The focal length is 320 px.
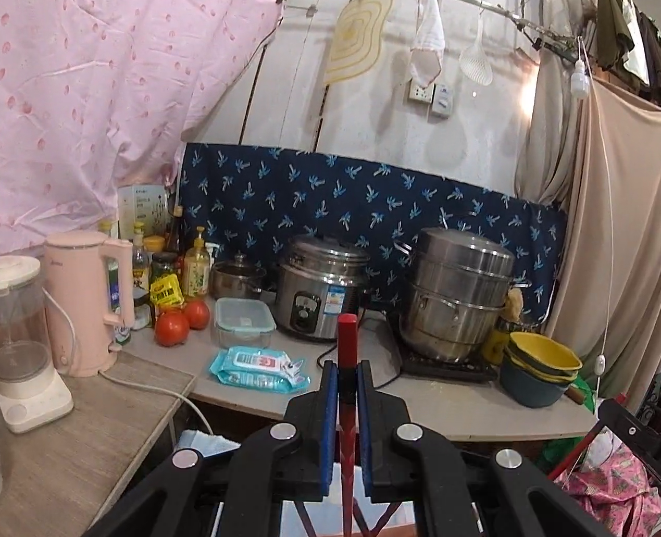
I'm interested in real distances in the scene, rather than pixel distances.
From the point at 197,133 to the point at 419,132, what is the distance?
2.721 feet

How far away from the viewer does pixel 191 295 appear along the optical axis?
90.6 cm

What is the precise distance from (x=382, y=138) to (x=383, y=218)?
12.47 inches

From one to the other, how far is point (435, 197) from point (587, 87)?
69.3 cm

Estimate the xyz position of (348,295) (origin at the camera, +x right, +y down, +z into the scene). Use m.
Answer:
(0.048, 0.071, 0.841)

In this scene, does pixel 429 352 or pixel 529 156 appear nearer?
pixel 429 352

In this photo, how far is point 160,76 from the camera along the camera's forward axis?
2.308ft

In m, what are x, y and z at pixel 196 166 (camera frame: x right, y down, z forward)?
(-0.483, -0.370, 1.044)

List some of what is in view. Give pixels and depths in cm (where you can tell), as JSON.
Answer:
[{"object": "red chopstick", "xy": [346, 447]}, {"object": "counter", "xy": [450, 406], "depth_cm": 64.9}, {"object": "rice cooker", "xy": [323, 293], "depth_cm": 80.8}]

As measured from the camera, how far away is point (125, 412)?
0.396 metres

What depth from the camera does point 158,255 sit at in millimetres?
831

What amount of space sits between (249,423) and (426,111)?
1.160 metres

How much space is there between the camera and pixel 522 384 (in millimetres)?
674

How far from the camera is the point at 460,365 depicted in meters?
0.766

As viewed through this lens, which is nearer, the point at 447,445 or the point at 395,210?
the point at 447,445

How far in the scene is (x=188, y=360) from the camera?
0.635 metres

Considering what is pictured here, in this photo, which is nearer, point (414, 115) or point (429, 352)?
point (429, 352)

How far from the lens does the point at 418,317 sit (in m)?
0.784
